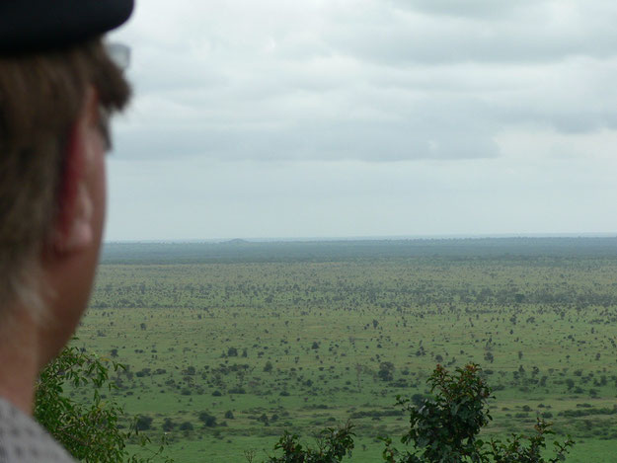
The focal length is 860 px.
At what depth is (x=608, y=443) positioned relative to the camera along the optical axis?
39.2 meters

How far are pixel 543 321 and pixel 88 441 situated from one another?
73057 mm

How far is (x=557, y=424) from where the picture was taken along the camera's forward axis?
42406 millimetres

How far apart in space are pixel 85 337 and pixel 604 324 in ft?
146

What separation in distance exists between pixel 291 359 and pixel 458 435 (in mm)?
49768

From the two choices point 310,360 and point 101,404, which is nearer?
point 101,404

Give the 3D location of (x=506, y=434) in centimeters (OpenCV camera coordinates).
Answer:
(884, 906, 3853)

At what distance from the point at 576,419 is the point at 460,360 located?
1399 centimetres

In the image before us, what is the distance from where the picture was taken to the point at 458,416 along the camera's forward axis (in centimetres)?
1151

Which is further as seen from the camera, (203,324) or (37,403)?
(203,324)

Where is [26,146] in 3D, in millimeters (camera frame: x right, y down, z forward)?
(-303, -91, 929)

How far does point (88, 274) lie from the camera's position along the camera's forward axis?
1.15 metres

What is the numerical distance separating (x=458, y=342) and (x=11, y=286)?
2619 inches

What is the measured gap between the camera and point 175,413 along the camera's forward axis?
150 ft

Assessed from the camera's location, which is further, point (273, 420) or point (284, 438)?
point (273, 420)

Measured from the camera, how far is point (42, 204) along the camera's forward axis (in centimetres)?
98

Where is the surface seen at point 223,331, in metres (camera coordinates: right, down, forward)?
(-7.31, 8.59, 74.50)

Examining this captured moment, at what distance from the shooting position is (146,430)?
40.4 metres

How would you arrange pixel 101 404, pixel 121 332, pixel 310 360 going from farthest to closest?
pixel 121 332, pixel 310 360, pixel 101 404

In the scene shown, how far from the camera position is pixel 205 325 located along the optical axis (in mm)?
77625

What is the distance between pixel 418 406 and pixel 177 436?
29720mm

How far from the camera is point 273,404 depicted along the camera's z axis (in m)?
47.6

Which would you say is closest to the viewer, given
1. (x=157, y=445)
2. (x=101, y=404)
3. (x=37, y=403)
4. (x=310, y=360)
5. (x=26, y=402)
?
(x=26, y=402)
